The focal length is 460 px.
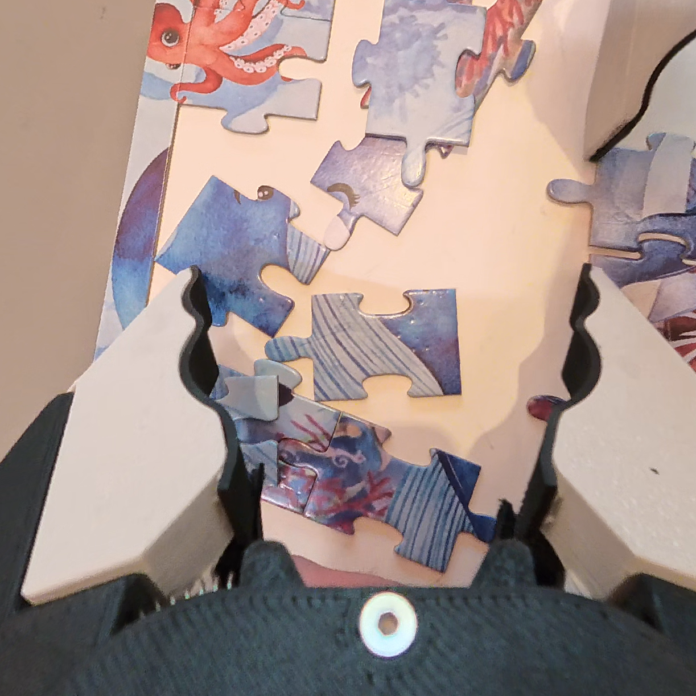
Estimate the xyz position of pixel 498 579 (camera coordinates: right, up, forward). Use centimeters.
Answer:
(1.9, -2.8, 5.8)

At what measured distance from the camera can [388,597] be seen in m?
0.054

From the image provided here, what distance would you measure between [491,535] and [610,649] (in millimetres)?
102

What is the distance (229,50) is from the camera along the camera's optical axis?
151mm

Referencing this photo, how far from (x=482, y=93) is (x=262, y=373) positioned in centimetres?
11.8

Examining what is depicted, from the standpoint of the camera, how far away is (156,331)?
105 mm

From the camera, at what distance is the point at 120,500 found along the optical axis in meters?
0.072

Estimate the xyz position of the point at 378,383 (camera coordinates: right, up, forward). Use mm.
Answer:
(11, -10, 149)

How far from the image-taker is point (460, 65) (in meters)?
0.144

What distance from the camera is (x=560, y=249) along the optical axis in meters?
0.142

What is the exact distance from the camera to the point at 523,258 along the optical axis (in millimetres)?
143

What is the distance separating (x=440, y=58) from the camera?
0.471ft

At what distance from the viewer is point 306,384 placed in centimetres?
15.2

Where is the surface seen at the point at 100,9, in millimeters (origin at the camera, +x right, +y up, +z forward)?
(-84, 116, 156)
